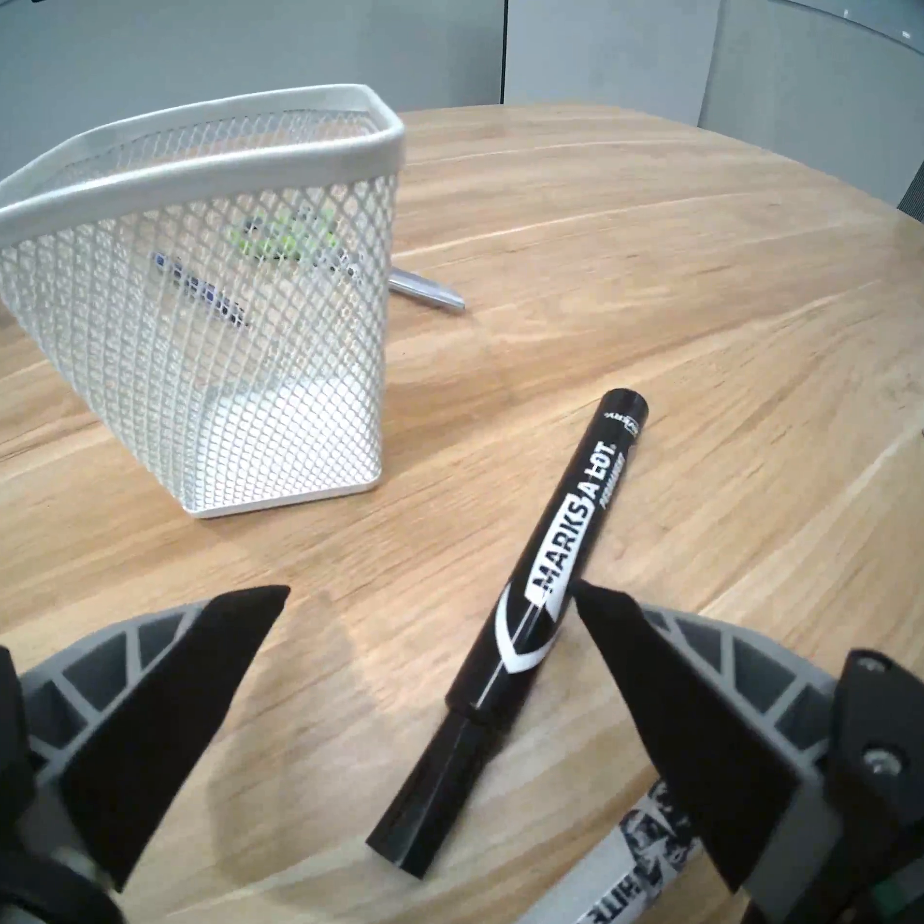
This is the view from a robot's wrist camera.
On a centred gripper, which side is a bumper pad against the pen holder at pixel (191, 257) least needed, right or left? right
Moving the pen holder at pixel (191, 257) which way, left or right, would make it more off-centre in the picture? left
